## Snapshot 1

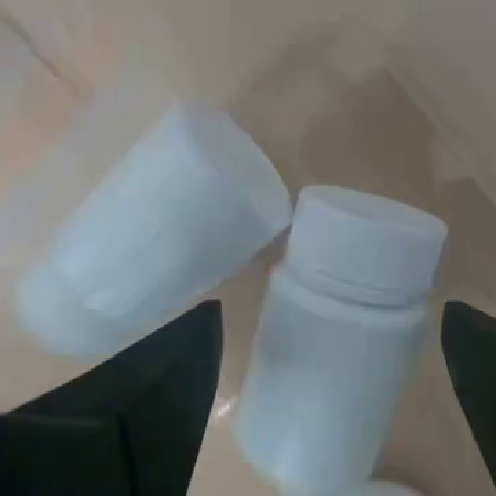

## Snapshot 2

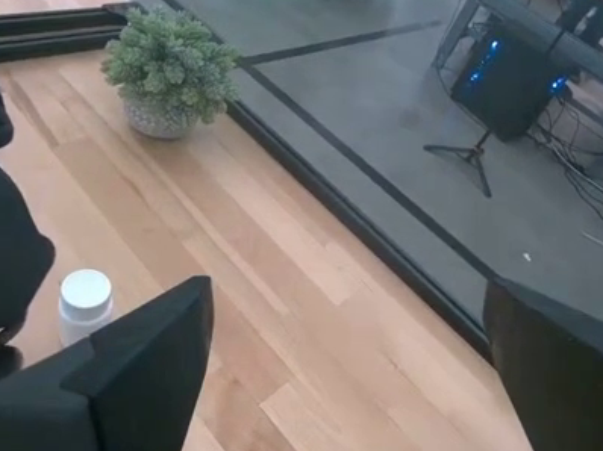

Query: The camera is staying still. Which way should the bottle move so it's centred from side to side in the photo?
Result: right
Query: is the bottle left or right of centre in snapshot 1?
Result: right
